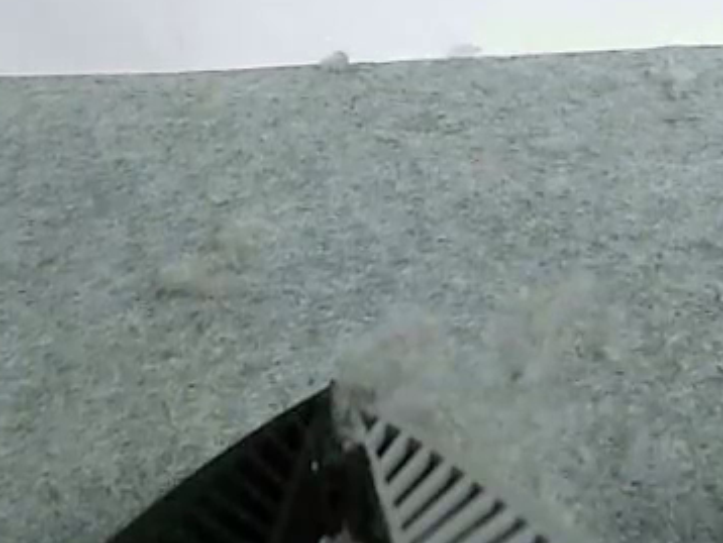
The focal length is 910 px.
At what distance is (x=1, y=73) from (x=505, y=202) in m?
0.259

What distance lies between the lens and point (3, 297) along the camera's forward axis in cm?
31.0

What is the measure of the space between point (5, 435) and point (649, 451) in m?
0.181

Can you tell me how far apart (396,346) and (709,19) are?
254 mm

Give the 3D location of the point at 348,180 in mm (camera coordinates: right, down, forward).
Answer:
(-5, -36, 357)

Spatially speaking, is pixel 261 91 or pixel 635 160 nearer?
pixel 635 160

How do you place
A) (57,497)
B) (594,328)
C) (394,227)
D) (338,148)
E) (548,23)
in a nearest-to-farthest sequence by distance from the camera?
1. (57,497)
2. (594,328)
3. (394,227)
4. (338,148)
5. (548,23)

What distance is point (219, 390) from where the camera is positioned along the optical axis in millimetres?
272

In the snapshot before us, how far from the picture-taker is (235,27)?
0.433 metres

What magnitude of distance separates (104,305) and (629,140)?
0.217 meters

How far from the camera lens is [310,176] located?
0.361 metres

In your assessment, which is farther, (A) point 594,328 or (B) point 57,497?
(A) point 594,328

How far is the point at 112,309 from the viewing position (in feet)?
0.995

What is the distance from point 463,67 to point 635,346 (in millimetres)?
192

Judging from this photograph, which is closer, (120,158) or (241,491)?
(241,491)

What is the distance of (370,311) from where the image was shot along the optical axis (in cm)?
29.7

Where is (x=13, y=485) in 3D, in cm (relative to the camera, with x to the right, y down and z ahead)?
(-9.4, 5.8, 24.9)

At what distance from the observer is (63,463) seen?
0.254m

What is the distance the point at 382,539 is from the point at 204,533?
20 mm

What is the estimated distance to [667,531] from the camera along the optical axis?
0.228 m

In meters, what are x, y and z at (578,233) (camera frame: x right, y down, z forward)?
(0.078, -0.014, 0.326)

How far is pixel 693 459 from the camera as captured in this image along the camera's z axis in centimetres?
24.6

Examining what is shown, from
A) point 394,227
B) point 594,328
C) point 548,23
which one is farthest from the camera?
point 548,23
